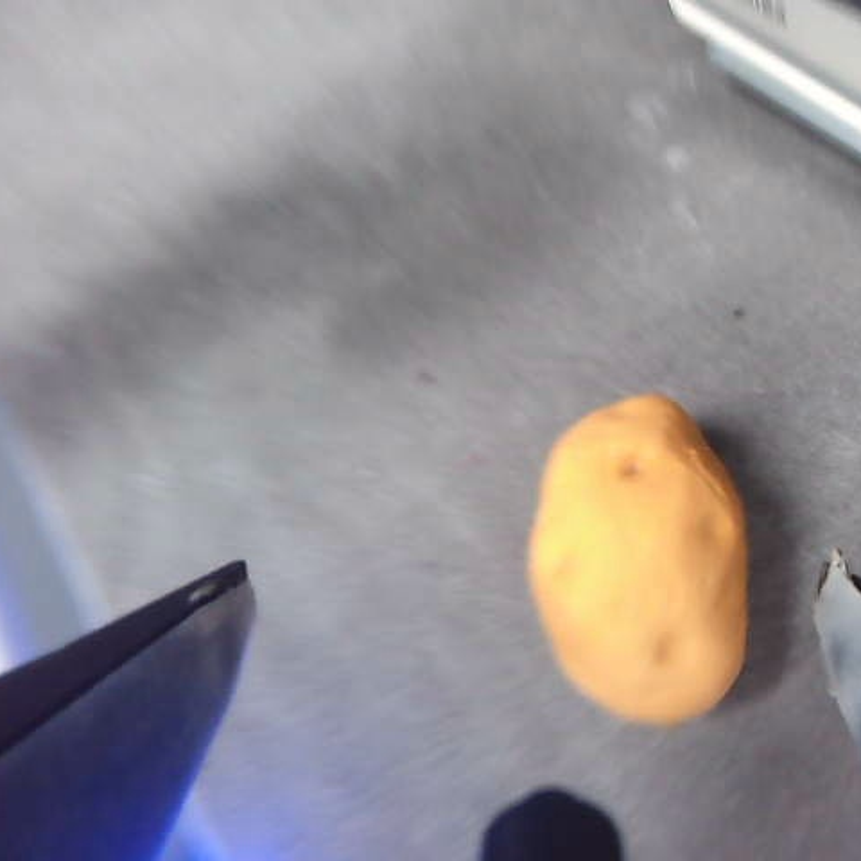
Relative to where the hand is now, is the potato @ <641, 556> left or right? With the gripper as reference, the potato @ <641, 556> sits to the right.
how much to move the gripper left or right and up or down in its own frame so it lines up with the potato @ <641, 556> The alignment correction needed for the potato @ <641, 556> in gripper coordinates is 1.1 in right and 1.4 in down.
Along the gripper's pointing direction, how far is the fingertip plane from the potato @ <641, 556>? The forward offset of the potato @ <641, 556> from the gripper's fingertips along the tool axis is 2.8 in.
